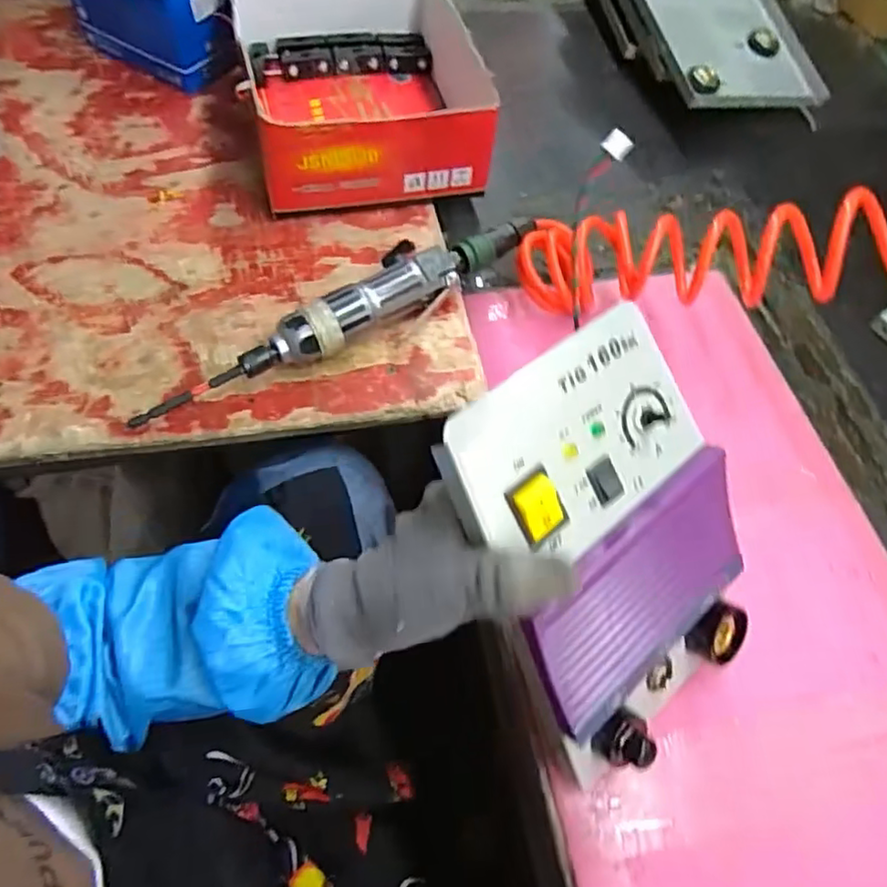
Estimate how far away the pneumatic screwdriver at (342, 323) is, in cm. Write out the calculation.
Edge pixels: (127, 426), (534, 221)
True span across the line of sight ≈ 34.2 cm
Span in the image = √((534 − 127)² + (426 − 221)²) = 456 px
Focal length ≈ 630 px
Distance from the camera = focal length × true span / span in the image = 630 × 34.2 / 456 = 47.2 cm
